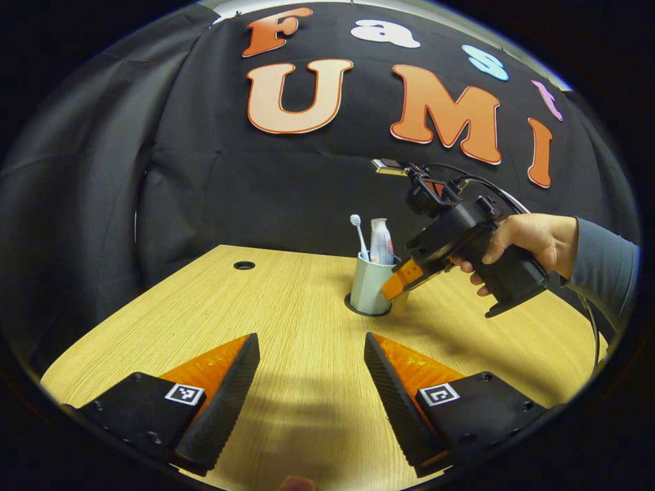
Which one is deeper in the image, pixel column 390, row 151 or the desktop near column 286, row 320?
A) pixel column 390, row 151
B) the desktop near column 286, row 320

A

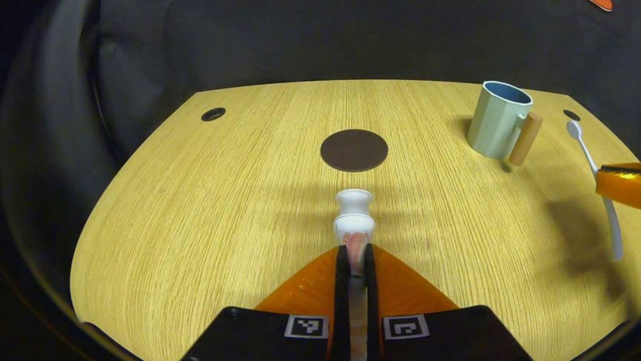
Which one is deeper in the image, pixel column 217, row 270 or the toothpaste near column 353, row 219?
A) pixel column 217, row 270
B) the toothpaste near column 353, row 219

A

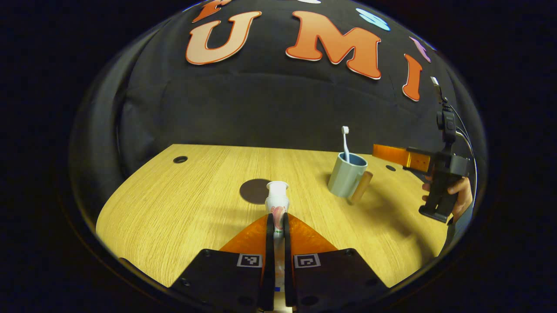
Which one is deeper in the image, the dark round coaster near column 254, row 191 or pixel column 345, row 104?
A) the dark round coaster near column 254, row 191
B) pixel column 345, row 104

B

